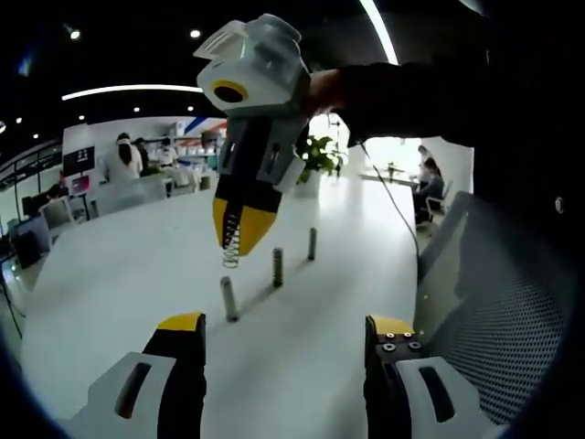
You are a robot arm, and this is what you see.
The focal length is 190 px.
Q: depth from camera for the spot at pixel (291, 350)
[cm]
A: 16.4 centimetres.
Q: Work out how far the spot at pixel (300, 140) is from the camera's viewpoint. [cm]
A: 14.6 centimetres.
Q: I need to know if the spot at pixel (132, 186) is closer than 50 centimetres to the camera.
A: No.
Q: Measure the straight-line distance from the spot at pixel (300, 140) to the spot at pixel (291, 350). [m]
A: 0.195 metres.
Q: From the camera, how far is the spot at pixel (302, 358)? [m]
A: 0.155 metres.
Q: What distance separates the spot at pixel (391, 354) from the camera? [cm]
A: 5.7 centimetres.
